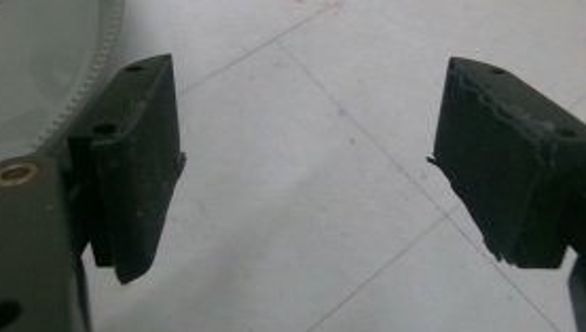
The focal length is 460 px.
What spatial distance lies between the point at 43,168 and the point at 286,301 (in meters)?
0.09

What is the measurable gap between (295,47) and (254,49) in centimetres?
1.6

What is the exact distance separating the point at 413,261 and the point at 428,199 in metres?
0.02

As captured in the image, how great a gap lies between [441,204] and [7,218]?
12.6 cm

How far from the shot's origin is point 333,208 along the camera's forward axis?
15.2cm

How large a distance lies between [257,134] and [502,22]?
0.11 meters

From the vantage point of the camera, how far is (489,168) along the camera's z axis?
92 millimetres

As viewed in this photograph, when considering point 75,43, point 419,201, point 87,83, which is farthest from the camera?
point 75,43

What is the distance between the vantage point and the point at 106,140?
0.07 m

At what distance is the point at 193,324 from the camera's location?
0.14m

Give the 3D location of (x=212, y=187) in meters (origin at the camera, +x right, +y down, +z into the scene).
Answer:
(-0.027, 0.007, 0.155)

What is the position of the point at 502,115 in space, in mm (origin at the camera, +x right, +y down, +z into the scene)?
(39, -10, 87)

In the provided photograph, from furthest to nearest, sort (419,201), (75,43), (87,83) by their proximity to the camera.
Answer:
(75,43) > (419,201) > (87,83)

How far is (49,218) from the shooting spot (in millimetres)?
66

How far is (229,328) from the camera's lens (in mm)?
136

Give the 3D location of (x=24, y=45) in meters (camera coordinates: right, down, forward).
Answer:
(-0.108, -0.048, 0.178)

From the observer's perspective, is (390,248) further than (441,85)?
No

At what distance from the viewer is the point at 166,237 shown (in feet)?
0.48

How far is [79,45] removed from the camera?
7.02 inches

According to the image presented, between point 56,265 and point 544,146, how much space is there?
3.01 inches

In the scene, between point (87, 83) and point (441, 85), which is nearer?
point (87, 83)

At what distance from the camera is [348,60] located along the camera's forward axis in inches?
7.00
